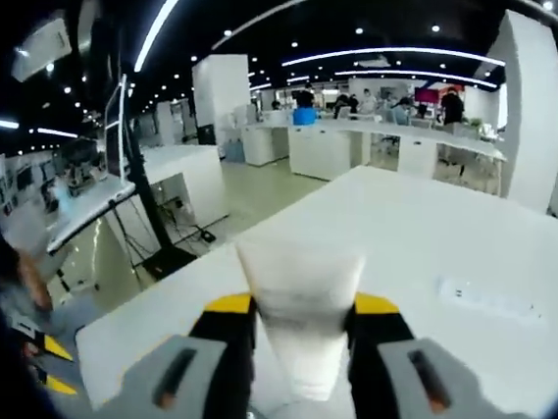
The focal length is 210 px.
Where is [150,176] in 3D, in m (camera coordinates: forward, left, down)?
(1.441, 1.070, -0.260)

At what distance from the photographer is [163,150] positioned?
2.30 m

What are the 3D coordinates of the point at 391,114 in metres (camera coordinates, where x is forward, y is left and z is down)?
(3.243, -2.155, -1.859)

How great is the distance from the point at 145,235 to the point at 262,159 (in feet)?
8.34

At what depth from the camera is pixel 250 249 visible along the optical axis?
8.4cm

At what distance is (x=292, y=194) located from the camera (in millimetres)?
2459

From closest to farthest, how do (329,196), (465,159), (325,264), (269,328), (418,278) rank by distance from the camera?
(325,264), (269,328), (418,278), (329,196), (465,159)

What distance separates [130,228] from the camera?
1.38 metres

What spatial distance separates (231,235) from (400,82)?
5324 mm

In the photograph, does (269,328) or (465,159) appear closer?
(269,328)

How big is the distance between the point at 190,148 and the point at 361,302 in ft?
7.31

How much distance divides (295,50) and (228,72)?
6.197 feet

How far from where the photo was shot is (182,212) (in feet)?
6.17

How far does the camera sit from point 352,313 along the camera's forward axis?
0.09 meters

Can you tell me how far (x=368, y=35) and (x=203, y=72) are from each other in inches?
144.23

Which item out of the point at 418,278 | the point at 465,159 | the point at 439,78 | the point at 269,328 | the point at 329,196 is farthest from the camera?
the point at 439,78

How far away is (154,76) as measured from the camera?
372.4 cm

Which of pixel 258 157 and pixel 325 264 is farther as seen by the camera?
pixel 258 157

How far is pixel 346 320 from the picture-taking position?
89 mm

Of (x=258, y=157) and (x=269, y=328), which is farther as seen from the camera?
(x=258, y=157)

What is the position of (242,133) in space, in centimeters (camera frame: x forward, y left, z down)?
(359.1, 69.4, -138.7)

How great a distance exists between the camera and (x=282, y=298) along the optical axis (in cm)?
8.6

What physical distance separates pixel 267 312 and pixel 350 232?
15.57 inches
